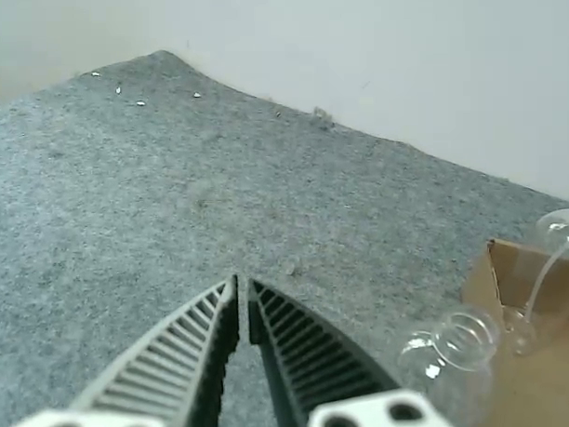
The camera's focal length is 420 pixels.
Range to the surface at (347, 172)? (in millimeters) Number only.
488
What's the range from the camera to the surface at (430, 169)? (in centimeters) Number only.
51.1
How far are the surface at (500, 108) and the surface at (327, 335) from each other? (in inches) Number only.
18.9
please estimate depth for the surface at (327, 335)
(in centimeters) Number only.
10.0
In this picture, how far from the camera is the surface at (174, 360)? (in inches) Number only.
3.7
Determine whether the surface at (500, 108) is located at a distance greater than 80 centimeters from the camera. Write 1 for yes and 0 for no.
0
